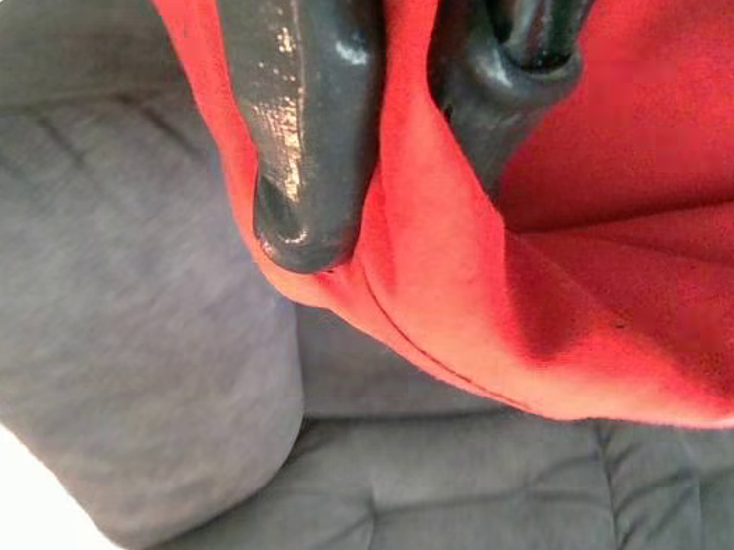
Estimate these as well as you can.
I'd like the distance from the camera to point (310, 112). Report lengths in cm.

5.7 centimeters

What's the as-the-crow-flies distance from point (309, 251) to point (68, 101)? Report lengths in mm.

317 millimeters

